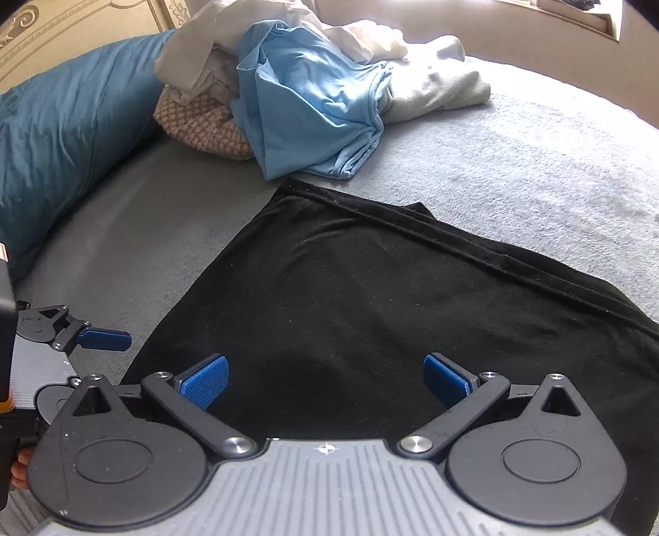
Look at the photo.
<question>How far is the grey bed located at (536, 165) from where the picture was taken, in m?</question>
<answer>0.285 m</answer>
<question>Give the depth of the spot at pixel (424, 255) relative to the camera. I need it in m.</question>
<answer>0.241 m</answer>
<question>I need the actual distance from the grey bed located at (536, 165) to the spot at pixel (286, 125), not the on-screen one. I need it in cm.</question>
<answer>29.7 cm</answer>
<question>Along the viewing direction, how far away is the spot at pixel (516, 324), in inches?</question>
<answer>7.7 in</answer>
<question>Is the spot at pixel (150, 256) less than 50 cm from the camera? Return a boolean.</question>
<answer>true</answer>
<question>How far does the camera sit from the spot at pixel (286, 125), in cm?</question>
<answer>31.3 cm</answer>
